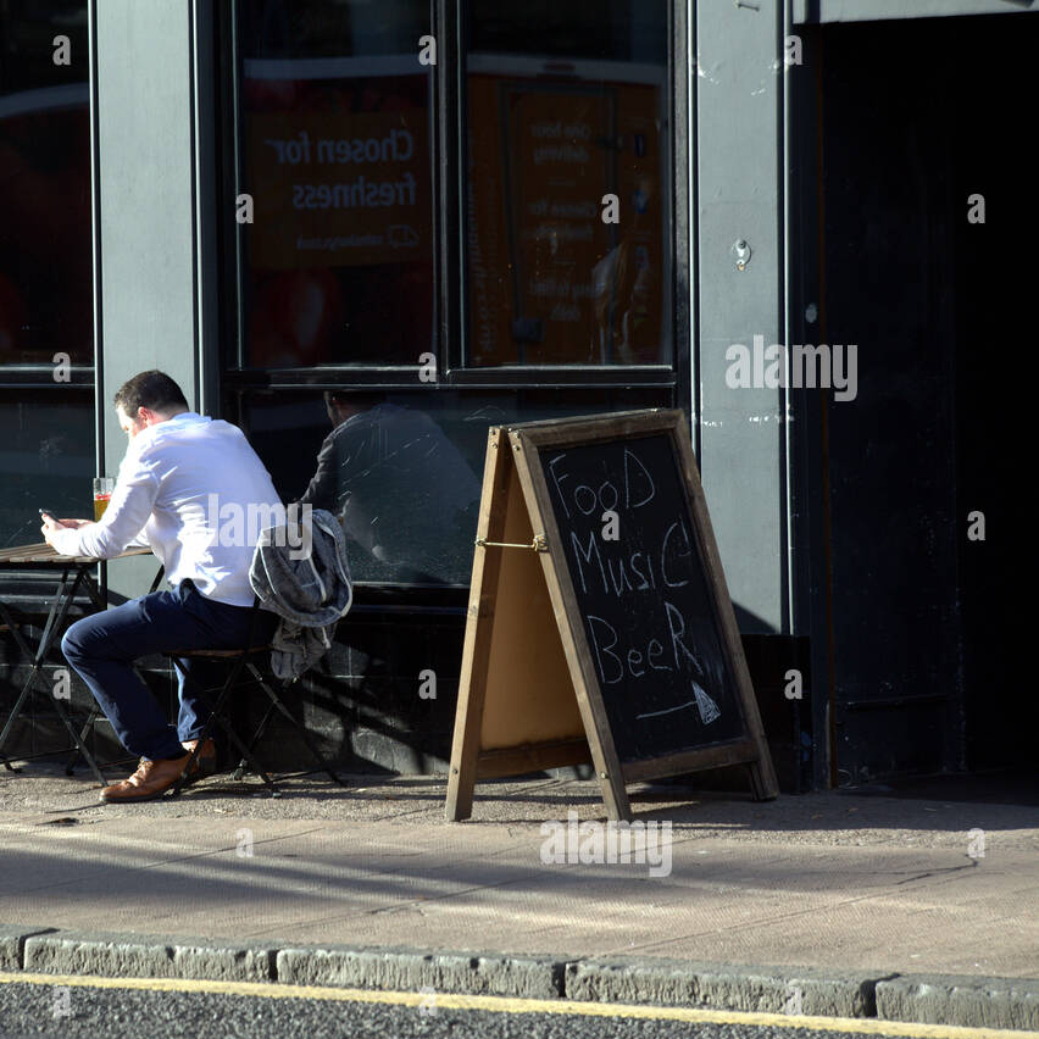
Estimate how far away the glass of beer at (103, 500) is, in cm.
1956.2
